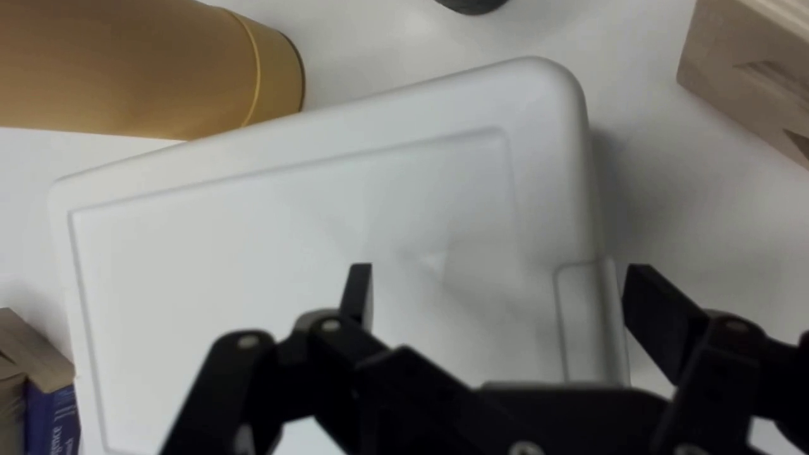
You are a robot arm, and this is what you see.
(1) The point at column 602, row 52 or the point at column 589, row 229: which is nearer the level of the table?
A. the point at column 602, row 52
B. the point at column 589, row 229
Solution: A
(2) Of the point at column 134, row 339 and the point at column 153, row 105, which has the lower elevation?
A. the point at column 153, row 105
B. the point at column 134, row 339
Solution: A
